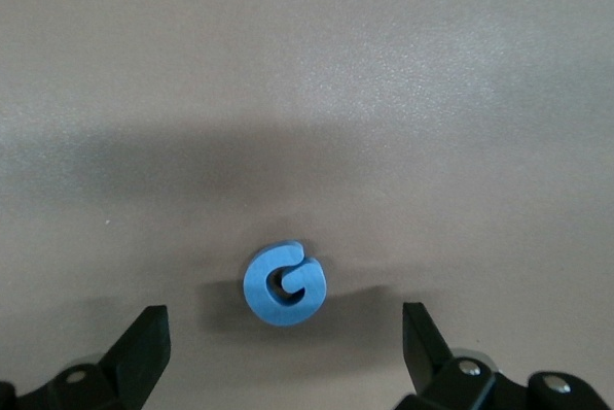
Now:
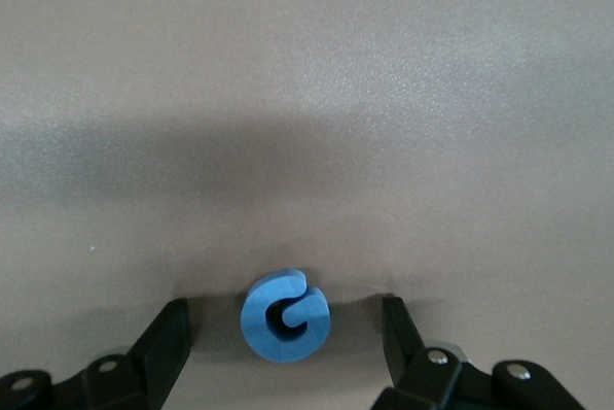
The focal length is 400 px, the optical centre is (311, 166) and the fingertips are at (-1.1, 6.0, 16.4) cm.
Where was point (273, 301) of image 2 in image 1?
[274, 268]
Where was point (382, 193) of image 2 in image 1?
[382, 187]
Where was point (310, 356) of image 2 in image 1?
[307, 322]
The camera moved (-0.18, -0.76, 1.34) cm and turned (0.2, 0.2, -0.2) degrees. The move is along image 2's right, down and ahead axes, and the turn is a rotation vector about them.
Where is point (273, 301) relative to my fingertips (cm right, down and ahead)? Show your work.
Same point in image 1: (274, 268)
Lens distortion: small
With the camera's turn undone = (274, 268) rotated by (-0.2, -0.2, 0.2) degrees = (272, 269)
Parallax in y = 269 - 301 = -32 px
Pixels from centre = 269 - 166 = 103 px
Depth = (focal length * move down - pixels from centre * move ahead) / parallax = (400 * (-0.76) - 103 * 1.34) / (-32) = (-304 - 138.02) / (-32) = -442.02 / (-32) = 13.8 cm
Right of the camera = (x - centre x) * depth / focal length = (273 - 311) * 13.8 / 400 = -1.3 cm
Down from the camera = (y - centre y) * depth / focal length = (301 - 166) * 13.8 / 400 = 4.7 cm
From the fingertips = (right, down, depth) - fingertips = (-1.3, 4.7, 13.8) - (-1.1, 6.0, 16.4) = (-0.2, -1.3, -2.6) cm
Is that point where the fingertips would close? maybe
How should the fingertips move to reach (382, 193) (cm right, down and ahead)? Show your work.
Same point in image 1: (382, 187)
Lens distortion: small
With the camera's turn undone = (382, 187) rotated by (-0.2, -0.2, 0.2) degrees = (380, 189)
Parallax in y = 189 - 193 = -4 px, too small to triangulate
Depth: about 14.5 cm
Right of the camera = (x - centre x) * depth / focal length = (382 - 311) * 14.5 / 400 = 2.6 cm
Down from the camera = (y - centre y) * depth / focal length = (193 - 166) * 14.5 / 400 = 1.0 cm
From the fingertips = (right, down, depth) - fingertips = (2.6, 1.0, 14.5) - (-1.1, 6.0, 16.4) = (3.7, -5.0, -1.9) cm
Is that point where the fingertips would close? no
